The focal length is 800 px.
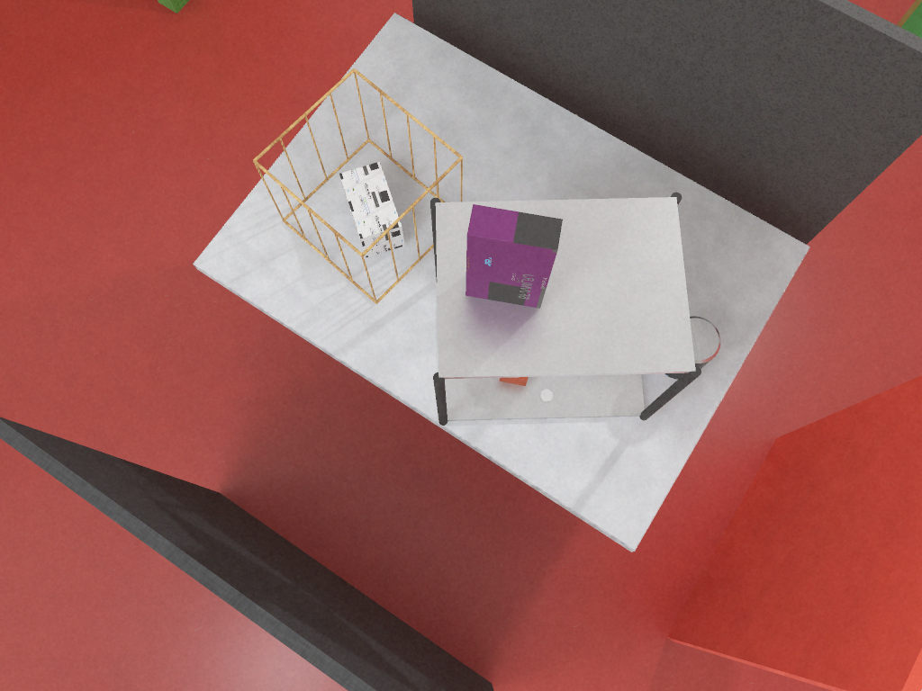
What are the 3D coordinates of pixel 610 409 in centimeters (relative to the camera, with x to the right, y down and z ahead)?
(23.8, 10.2, 127.1)

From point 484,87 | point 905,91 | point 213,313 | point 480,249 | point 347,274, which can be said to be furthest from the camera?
point 213,313

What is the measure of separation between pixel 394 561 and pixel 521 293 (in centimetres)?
133.4

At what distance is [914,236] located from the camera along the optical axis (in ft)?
7.828

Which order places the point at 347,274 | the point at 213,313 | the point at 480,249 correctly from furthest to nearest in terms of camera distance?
the point at 213,313, the point at 347,274, the point at 480,249

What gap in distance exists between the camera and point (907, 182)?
7.989ft

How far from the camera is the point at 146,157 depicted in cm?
245.4

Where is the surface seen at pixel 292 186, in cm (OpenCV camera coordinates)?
(-29.3, -27.5, 138.8)

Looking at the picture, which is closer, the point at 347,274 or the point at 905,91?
the point at 905,91

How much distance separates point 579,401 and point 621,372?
28.5 cm

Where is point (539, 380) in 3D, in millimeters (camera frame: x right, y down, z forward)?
(126, 56, 1285)

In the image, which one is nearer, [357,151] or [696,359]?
[696,359]

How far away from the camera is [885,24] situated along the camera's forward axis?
1.014m

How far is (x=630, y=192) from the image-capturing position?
1.386 m

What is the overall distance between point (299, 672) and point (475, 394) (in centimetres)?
116.6

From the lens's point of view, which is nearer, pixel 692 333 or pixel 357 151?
pixel 692 333

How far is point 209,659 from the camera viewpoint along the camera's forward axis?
2056mm

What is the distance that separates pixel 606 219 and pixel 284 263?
57.2cm

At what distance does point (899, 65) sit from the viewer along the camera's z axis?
40.81 inches

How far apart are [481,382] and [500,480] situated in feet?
3.133

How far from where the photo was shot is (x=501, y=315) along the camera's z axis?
3.334 ft

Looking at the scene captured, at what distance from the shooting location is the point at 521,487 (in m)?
2.179

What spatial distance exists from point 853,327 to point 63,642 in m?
2.318
